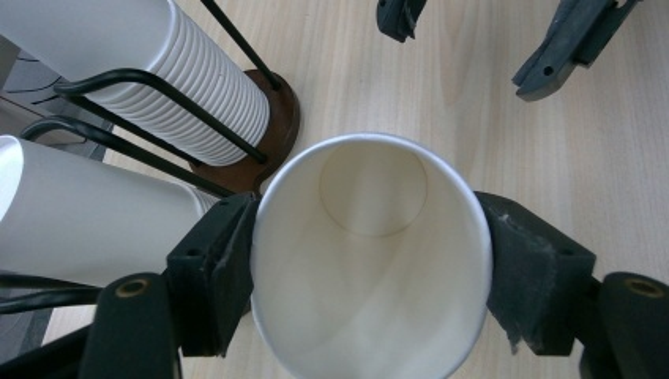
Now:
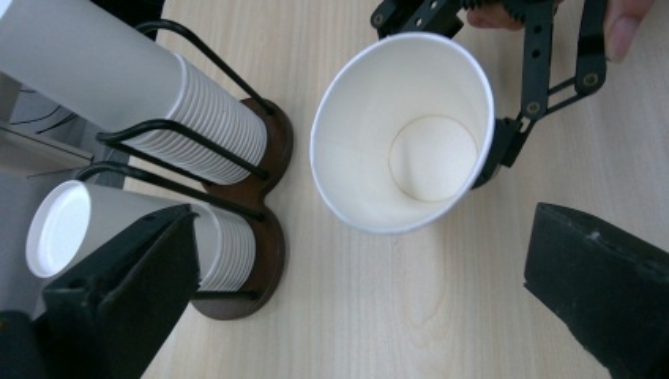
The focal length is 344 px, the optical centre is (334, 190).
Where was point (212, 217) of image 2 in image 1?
[194, 201]
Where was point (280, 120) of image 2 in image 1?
[286, 97]
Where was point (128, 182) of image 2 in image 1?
[109, 154]
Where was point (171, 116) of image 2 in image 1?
[151, 68]
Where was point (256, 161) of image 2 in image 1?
[254, 141]
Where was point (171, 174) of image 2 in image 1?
[157, 150]
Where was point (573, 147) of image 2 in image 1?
[648, 152]
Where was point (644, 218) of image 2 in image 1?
out of view
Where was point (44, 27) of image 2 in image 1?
out of view
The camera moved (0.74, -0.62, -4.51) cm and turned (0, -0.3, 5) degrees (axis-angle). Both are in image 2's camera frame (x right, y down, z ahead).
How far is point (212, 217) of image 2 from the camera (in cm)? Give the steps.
In image 1: (194, 201)
Lens distortion: small
Without the rotation = (194, 201) rotated by (0, 0.3, -5) degrees = (198, 213)
Parallax in x = 198 − 212 = -14 px
Pixels from centre = 198 − 334 = -136 px
Depth = (focal length × move right − pixels from centre × move ahead) / parallax = (344 × 0.74 − (-136) × (-4.51)) / (-14) = (254.56 − 613.36) / (-14) = -358.8 / (-14) = 25.6 cm
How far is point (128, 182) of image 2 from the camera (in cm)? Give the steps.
In image 1: (109, 154)
Lens distortion: small
Without the rotation = (109, 154) rotated by (0, 0.3, -5) degrees = (109, 174)
Parallax in x = 109 − 128 = -19 px
Pixels from centre = 109 − 334 = -225 px
Depth = (focal length × move right − pixels from centre × move ahead) / parallax = (344 × 0.74 − (-225) × (-4.51)) / (-19) = (254.56 − 1014.75) / (-19) = -760.19 / (-19) = 40.0 cm
